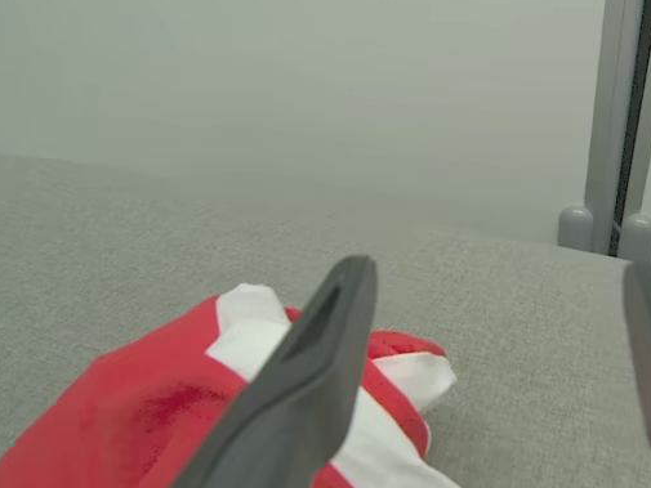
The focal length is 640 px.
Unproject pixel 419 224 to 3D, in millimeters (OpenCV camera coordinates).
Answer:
(66, -14, 452)

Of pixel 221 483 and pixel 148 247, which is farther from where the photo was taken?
pixel 148 247

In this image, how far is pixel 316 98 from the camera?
0.781 metres

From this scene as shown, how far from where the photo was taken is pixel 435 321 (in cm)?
34.5

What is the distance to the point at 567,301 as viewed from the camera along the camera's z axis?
13.72 inches

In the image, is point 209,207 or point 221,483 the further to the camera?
point 209,207

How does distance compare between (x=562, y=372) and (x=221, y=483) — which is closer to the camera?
(x=221, y=483)

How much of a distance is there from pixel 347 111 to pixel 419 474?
61.1 cm

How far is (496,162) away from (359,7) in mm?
222

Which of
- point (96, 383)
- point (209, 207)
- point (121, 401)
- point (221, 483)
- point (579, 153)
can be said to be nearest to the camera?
point (221, 483)

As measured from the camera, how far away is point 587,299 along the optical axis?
13.76 inches

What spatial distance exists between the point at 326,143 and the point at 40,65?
1.488ft

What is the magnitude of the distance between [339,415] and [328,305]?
0.055 feet

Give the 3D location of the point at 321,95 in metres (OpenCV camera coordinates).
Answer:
(-0.003, -0.176, 0.775)

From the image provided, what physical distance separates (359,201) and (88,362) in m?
0.510

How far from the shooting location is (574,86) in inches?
23.53

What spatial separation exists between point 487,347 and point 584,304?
0.238 feet

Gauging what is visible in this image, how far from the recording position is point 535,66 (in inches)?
24.02

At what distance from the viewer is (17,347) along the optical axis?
14.76 inches

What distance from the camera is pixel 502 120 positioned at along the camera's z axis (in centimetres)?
66.2

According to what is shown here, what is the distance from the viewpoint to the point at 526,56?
610 millimetres

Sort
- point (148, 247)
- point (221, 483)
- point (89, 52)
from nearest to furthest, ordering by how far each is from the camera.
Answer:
point (221, 483) → point (148, 247) → point (89, 52)

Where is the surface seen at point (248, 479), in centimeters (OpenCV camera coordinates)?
(-0.8, 2.6, 7.3)
